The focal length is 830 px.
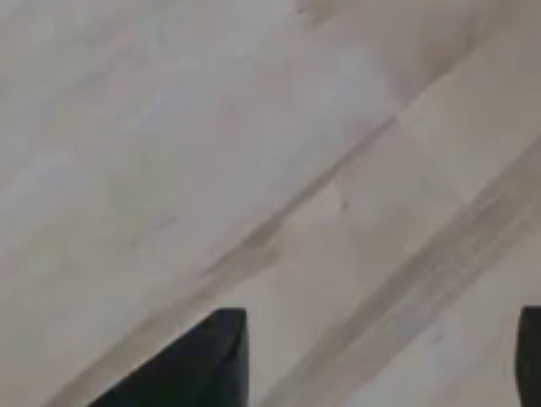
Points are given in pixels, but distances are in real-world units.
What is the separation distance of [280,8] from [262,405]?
152 millimetres

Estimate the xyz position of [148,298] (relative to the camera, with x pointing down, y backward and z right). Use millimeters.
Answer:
(33, -289, -42)

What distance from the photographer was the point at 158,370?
8.6 cm

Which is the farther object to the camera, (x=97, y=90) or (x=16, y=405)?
(x=97, y=90)

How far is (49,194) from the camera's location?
0.933 ft

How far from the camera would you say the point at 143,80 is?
0.30 metres

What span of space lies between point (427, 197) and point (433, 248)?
0.068ft

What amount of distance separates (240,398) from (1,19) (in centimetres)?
23.2

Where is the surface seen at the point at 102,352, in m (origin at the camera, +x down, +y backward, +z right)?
(0.050, -0.281, -0.056)

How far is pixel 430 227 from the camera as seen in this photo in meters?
0.33

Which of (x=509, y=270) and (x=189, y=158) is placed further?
(x=509, y=270)

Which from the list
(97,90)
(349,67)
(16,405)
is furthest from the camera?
(349,67)

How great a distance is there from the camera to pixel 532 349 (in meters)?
0.10

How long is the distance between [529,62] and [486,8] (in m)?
0.03

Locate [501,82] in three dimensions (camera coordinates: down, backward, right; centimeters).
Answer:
(-5.2, -35.1, 10.0)

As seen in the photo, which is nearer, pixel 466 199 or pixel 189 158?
pixel 189 158

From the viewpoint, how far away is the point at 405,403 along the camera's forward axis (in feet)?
1.02

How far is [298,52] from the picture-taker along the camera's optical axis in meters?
0.32

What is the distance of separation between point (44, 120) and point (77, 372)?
0.285 ft

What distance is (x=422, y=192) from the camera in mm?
330

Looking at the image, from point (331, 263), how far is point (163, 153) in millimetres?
75

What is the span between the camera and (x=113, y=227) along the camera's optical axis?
28.9cm

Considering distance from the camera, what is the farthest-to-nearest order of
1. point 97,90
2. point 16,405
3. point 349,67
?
point 349,67 > point 97,90 > point 16,405
